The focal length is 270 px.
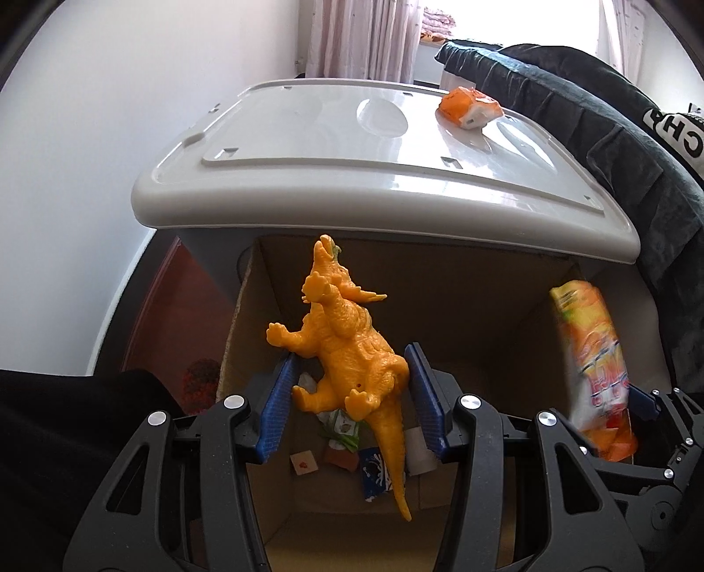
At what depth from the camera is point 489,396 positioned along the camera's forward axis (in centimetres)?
41.2

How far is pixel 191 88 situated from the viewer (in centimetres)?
50.9

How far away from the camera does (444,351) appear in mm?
422

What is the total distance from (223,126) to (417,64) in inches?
79.75

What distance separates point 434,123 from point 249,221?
287 millimetres

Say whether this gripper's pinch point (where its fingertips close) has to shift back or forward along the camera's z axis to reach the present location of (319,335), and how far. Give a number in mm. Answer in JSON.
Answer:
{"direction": "back", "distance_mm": 26}

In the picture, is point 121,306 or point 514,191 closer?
point 514,191

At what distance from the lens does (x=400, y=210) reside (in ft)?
0.601

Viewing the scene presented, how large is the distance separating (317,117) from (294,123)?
0.115ft

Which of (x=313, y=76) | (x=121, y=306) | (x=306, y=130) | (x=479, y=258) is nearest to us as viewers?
(x=479, y=258)

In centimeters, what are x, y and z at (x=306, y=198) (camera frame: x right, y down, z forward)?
(-3.3, -6.1, 18.0)

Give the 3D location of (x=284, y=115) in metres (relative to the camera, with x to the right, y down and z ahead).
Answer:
(-0.092, -0.222, 0.294)

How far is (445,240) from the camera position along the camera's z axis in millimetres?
221

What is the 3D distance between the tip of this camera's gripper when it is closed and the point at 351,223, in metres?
0.097

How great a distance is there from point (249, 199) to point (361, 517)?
0.433 metres

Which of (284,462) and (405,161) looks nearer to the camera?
(405,161)

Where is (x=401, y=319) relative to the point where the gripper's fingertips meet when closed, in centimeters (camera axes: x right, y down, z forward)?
(6.0, 0.7, 20.6)

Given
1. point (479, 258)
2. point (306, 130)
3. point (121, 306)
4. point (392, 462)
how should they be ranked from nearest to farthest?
point (392, 462) < point (479, 258) < point (306, 130) < point (121, 306)

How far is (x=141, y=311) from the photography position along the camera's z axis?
0.477 meters

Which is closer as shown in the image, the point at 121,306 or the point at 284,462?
the point at 284,462

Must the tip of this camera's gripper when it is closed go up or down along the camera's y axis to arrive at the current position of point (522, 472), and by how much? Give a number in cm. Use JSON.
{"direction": "down", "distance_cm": 2.2}

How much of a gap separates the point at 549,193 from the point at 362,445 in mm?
421

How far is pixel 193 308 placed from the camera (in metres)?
0.511

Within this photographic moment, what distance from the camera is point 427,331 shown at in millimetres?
364

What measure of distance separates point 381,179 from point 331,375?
0.158m

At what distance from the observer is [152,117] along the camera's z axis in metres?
0.405

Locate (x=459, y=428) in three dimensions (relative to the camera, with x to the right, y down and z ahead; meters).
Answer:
(0.031, 0.042, 0.068)
